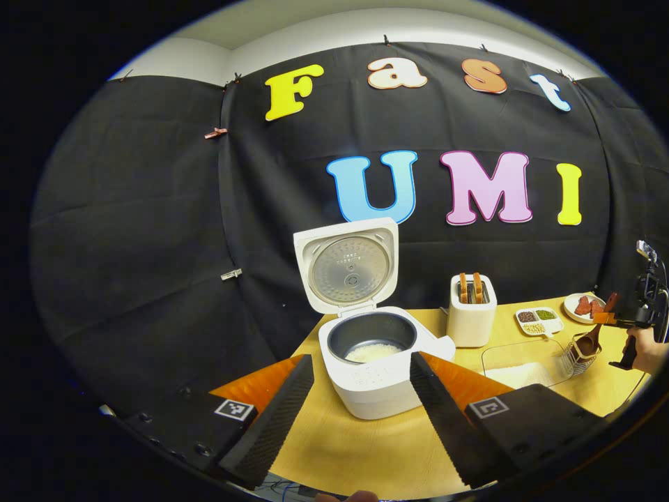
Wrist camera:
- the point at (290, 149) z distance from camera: 0.80 m
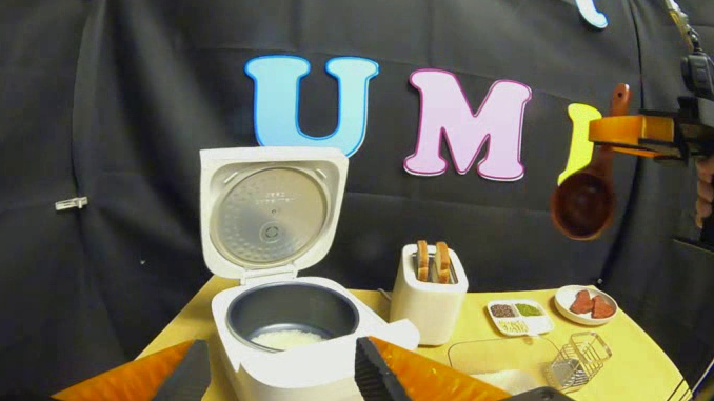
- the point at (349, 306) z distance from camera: 0.51 m
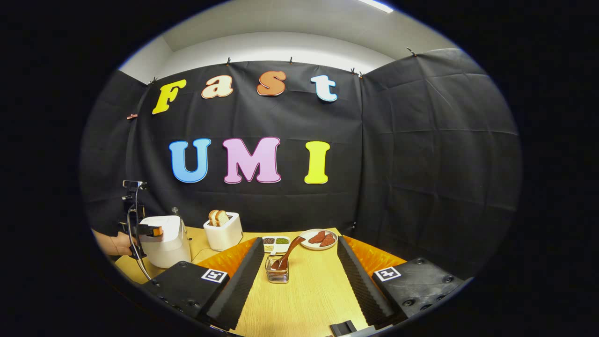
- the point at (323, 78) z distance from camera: 0.94 m
